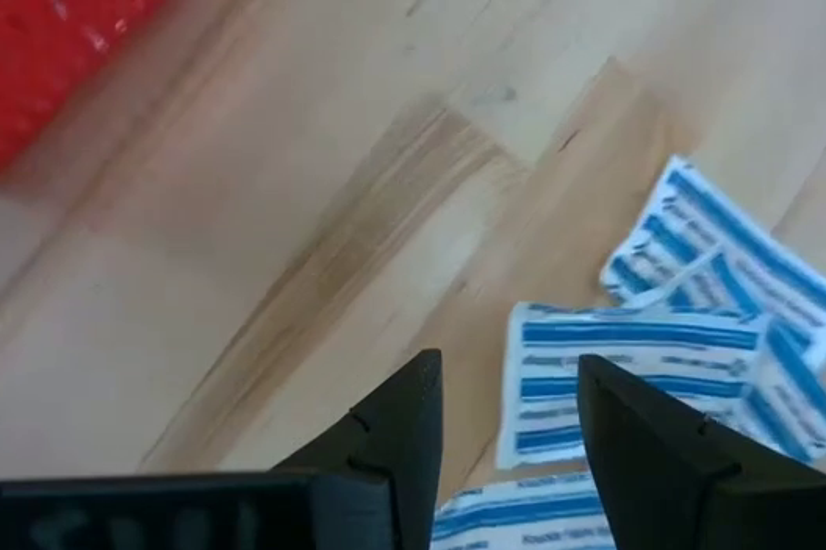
Aiming the tool tip at the red bin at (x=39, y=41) without moving forward requires 11 centimeters left and 7 centimeters up.
The approach-axis offset between the TCP and the red bin is 3 centimeters.
